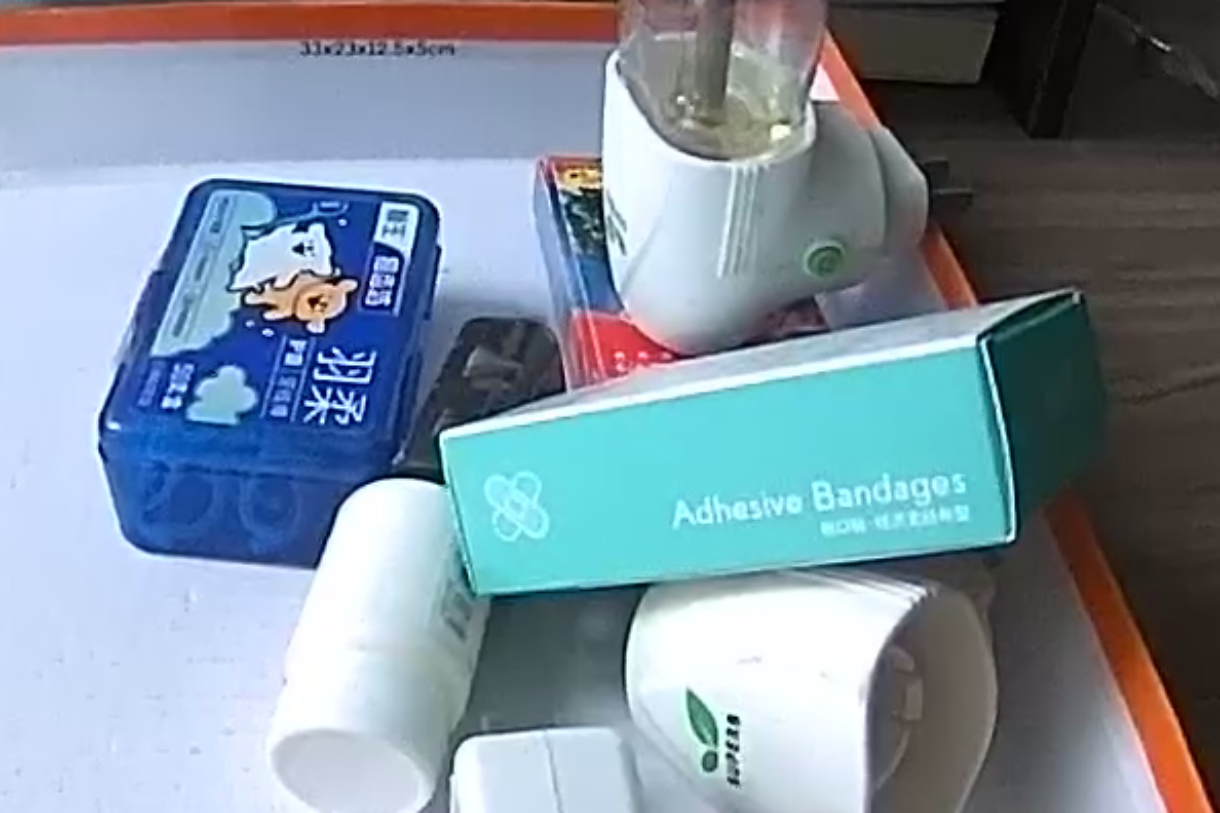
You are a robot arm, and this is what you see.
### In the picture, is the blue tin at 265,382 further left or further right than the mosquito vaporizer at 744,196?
Left.

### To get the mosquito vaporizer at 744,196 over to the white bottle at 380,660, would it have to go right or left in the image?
Left.

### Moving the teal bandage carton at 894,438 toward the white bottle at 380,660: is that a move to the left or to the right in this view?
Left.

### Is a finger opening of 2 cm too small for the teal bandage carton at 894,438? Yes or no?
Yes.

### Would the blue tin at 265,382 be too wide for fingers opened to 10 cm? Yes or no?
No.

